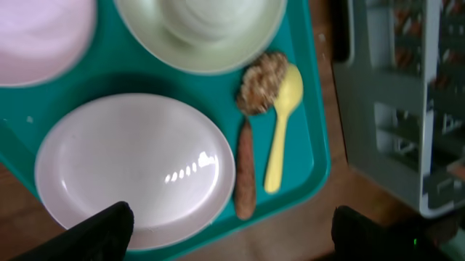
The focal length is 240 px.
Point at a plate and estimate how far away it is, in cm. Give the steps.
Position in the image: (136, 151)
Edges: (44, 139), (229, 198)
Span in pixels = √((229 − 44)² + (198 − 139)²) = 194 px
Real span ≈ 18.5 cm
Depth = focal length × real span ÷ span in pixels = 240 × 18.5 ÷ 194 = 22.9 cm
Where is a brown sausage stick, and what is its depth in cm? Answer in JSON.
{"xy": [244, 191], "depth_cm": 26.9}
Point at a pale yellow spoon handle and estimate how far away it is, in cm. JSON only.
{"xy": [273, 177], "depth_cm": 29.2}
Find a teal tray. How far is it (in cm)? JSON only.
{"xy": [118, 69], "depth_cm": 20.8}
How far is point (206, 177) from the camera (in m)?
0.27
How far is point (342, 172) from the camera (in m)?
0.33
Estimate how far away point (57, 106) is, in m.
0.21
